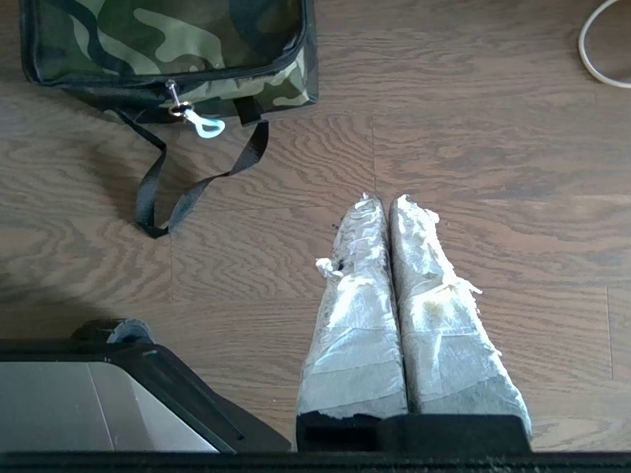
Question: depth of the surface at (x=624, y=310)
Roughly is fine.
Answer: ~55 centimeters

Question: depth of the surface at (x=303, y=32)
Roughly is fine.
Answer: ~46 centimeters

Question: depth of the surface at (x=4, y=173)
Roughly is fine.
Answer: ~68 centimeters

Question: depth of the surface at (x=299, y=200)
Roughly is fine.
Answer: ~62 centimeters

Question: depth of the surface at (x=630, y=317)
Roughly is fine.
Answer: ~55 centimeters

